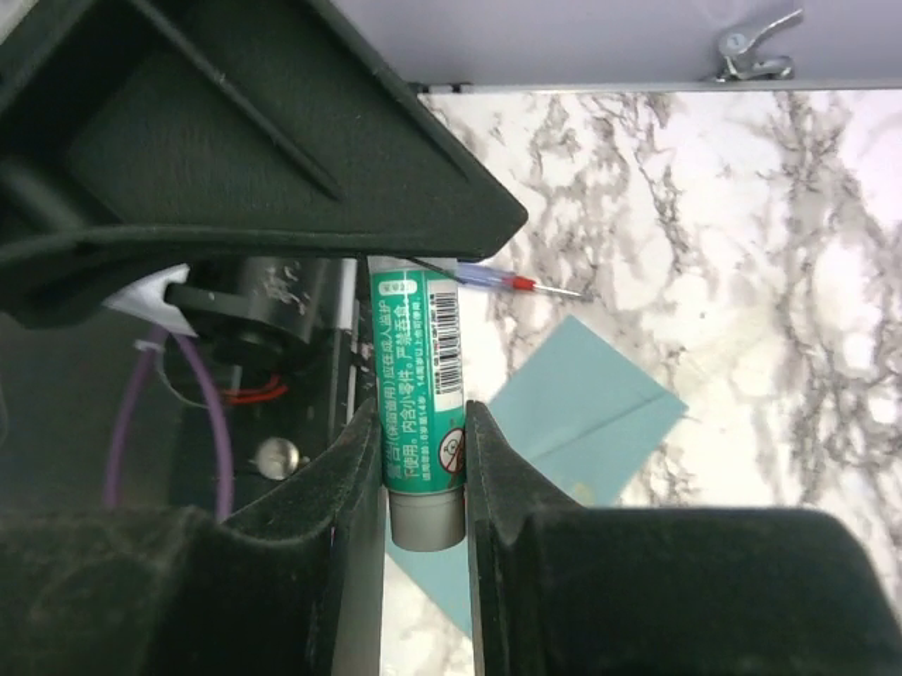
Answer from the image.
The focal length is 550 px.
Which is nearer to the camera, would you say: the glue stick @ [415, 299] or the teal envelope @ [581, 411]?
The glue stick is closer to the camera.
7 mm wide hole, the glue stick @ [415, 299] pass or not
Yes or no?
No.
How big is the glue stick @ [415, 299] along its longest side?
Best guess, 61 mm.
